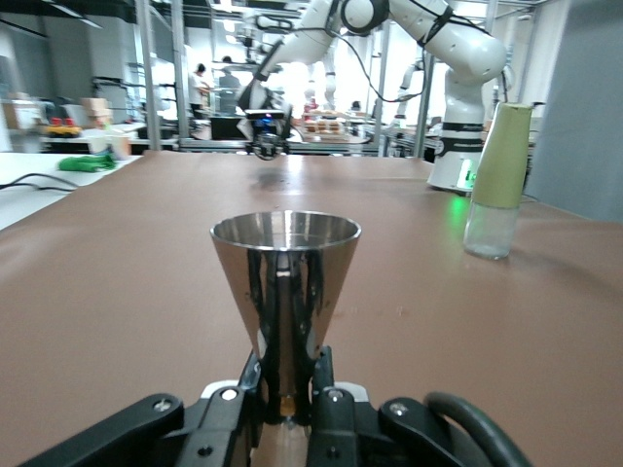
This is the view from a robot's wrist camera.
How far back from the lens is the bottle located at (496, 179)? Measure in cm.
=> 56.3 cm.
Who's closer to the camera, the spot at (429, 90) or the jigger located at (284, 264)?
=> The jigger located at (284, 264).
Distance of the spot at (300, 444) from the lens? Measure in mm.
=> 132 mm.
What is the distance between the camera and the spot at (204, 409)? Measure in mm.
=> 116 mm.
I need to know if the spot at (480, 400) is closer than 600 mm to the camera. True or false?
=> True.
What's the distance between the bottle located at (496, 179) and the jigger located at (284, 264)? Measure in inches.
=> 21.5 in.
